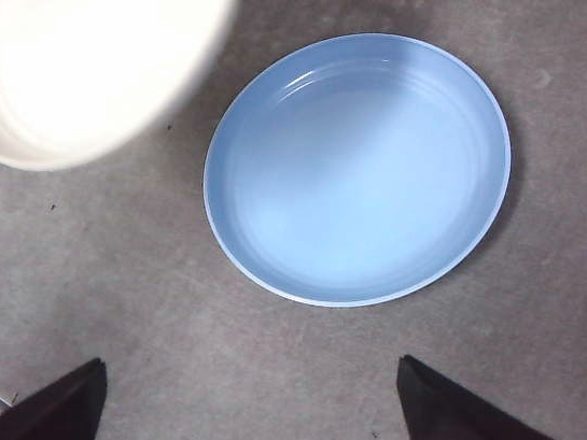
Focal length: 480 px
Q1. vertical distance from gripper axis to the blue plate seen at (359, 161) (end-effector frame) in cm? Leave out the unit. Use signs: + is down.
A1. -1.0

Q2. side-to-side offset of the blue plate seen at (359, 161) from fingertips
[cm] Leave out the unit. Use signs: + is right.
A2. 7.6

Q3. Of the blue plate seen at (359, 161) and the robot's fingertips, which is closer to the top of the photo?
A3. the blue plate seen at (359, 161)

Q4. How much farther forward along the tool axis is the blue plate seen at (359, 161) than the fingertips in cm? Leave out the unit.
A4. 24.2

